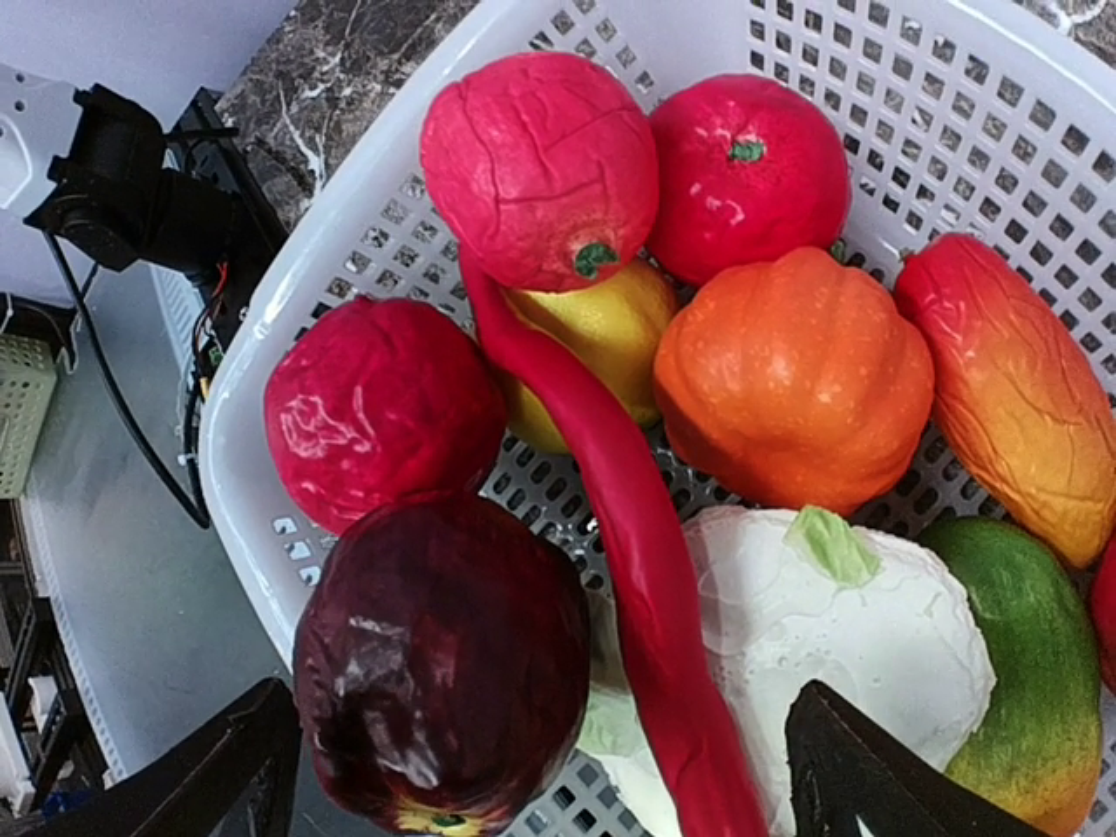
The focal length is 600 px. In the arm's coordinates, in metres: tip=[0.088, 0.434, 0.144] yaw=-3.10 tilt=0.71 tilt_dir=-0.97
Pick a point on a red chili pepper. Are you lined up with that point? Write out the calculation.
Red chili pepper: pixel (687, 722)
Where the gripper would land if lowered straight down: (598, 680)
Gap right in the picture ≈ 0.019 m
Gap up in the picture ≈ -0.010 m
Picture right, in the arm's axes = (cos(yaw), sin(yaw)) = (cos(-3.10), sin(-3.10)) = (-0.999, -0.042)
Picture up, in the arm's axes = (-sin(yaw), cos(yaw)) = (0.042, -0.999)
Move = gap right × picture right + gap up × picture up = 0.019 × (-0.999, -0.042) + (-0.010) × (0.042, -0.999) = (-0.019, 0.009) m
Target = tip + move = (0.088, 0.434) + (-0.019, 0.009) = (0.069, 0.443) m
Length of the move = √((-0.019)² + 0.009²) = 0.021 m
Lined up (within 0.02 m)? 0.021 ≥ 0.02, so no
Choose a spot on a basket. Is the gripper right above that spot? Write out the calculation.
Basket: pixel (973, 121)
Where the gripper would land if lowered straight down: (598, 680)
Gap right in the picture ≈ 0.104 m
Gap up in the picture ≈ 0.134 m
Picture right, in the arm's axes = (cos(yaw), sin(yaw)) = (cos(-3.10), sin(-3.10)) = (-0.999, -0.042)
Picture up, in the arm's axes = (-sin(yaw), cos(yaw)) = (0.042, -0.999)
Move = gap right × picture right + gap up × picture up = 0.104 × (-0.999, -0.042) + 0.134 × (0.042, -0.999) = (-0.098, -0.138) m
Target = tip + move = (0.088, 0.434) + (-0.098, -0.138) = (-0.010, 0.296) m
Length of the move = √((-0.098)² + (-0.138)²) = 0.169 m
Lined up (within 0.02 m)? 0.169 ≥ 0.02, so no
